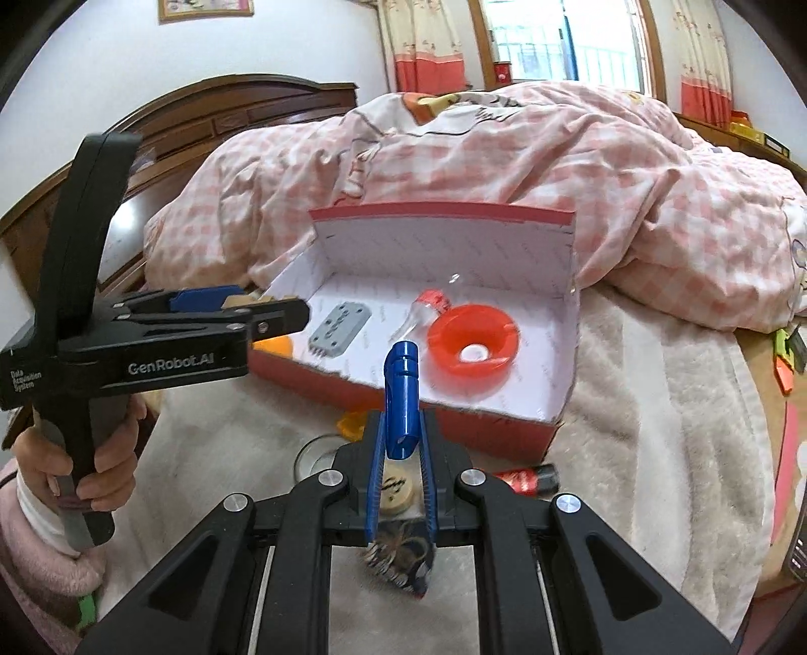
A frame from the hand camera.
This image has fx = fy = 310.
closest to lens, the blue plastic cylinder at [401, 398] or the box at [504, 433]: The blue plastic cylinder
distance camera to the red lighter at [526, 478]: 159 mm
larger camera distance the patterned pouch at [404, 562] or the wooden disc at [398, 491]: The wooden disc
